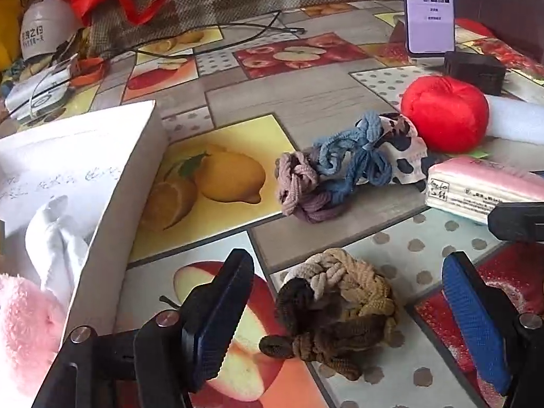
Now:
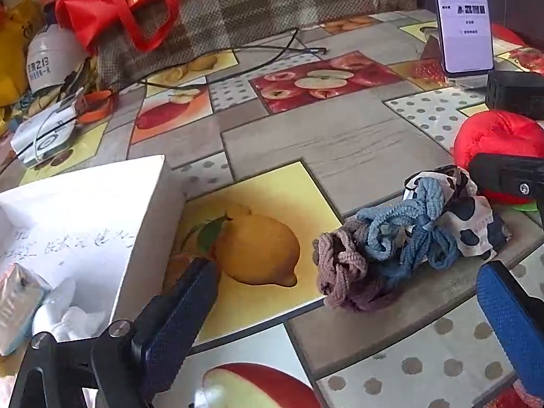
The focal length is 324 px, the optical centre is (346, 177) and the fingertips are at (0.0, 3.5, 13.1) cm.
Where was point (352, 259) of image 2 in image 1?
[305, 170]
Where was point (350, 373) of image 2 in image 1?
[299, 267]
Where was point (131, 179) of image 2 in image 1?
[123, 120]
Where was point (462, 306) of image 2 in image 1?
[398, 224]
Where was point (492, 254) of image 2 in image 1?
[425, 183]
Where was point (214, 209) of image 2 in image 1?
[195, 148]
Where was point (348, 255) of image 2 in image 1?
[302, 167]
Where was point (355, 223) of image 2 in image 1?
[310, 148]
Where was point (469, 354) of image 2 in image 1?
[403, 262]
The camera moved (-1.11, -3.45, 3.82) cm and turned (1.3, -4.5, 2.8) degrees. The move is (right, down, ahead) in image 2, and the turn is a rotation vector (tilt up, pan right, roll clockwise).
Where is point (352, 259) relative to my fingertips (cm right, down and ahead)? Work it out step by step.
Match in image 1: (305, 170)
Lens distortion: small
Corrected for the turn = (305, 170) rotated by (-1.3, 4.5, -2.8) degrees = (331, 179)
Shift in y = 179 − 259 = -80 px
Pixels from centre = 179 − 177 = 2 px
Depth = (focal length × move down − pixels from centre × move ahead) ÷ shift = (324 × (-3.45) − 2 × 3.82) ÷ (-80) = (-1117.8 − 7.64) ÷ (-80) = -1125.44 ÷ (-80) = 14.1 cm
Right of the camera = (x − centre x) × depth ÷ focal length = (352 − 346) × 14.1 ÷ 324 = 0.3 cm
Down from the camera = (y − centre y) × depth ÷ focal length = (259 − 177) × 14.1 ÷ 324 = 3.6 cm
From the fingertips = (right, down, depth) − fingertips = (0.3, 3.6, 14.1) − (0.0, 3.5, 13.1) = (0.3, 0.1, 1.0) cm
Would closing now pinch that exact spot? maybe
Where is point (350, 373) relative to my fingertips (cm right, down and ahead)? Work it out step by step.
Match in image 1: (299, 267)
Lens distortion: too large to triangulate
Depth by eye ≈ 12.5 cm
Right of the camera ≈ 0.2 cm
Down from the camera ≈ 8.7 cm
From the fingertips = (right, down, depth) − fingertips = (0.2, 8.7, 12.5) − (0.0, 3.5, 13.1) = (0.2, 5.2, -0.6) cm
Would closing now pinch that exact spot? no
